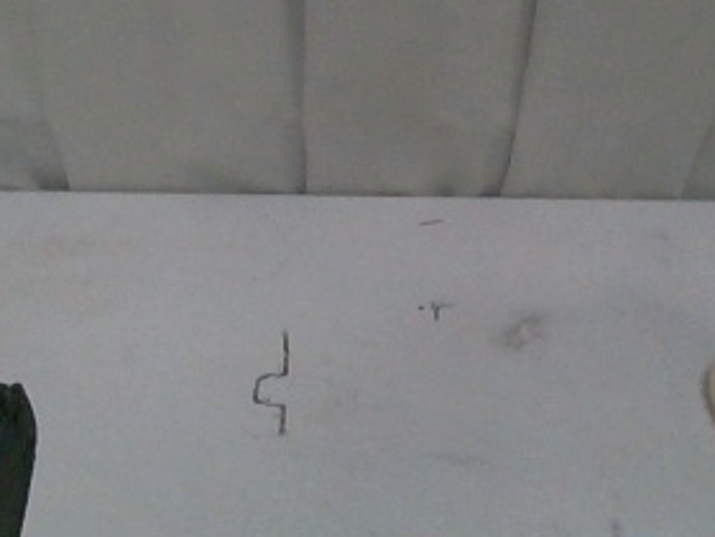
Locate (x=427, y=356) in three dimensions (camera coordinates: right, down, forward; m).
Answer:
(0.034, 0.042, 0.503)

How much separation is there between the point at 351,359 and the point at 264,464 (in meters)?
0.076

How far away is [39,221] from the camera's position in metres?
0.591

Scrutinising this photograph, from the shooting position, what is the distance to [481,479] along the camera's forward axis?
0.441m

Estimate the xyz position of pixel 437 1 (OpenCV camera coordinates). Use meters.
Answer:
(0.041, -0.136, 0.513)

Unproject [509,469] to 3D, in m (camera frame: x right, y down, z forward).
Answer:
(0.065, 0.085, 0.446)

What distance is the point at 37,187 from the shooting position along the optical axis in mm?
614

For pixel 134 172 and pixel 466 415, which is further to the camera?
pixel 134 172

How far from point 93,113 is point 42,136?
0.133 ft

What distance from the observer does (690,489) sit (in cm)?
43.8

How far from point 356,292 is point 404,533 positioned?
0.513ft

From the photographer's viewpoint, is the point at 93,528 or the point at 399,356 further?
the point at 399,356

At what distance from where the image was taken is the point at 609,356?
50.5 cm

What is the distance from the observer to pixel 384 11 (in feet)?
1.693

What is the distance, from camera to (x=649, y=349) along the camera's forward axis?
0.510 m

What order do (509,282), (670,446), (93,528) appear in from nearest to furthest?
(93,528), (670,446), (509,282)

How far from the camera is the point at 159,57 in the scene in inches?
21.20

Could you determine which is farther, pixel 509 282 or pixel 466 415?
pixel 509 282

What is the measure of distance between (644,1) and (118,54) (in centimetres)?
27.6

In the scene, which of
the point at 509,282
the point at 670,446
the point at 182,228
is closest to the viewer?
the point at 670,446

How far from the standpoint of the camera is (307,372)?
493 mm

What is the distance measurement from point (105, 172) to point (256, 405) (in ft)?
0.661

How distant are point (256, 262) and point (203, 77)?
0.343 feet
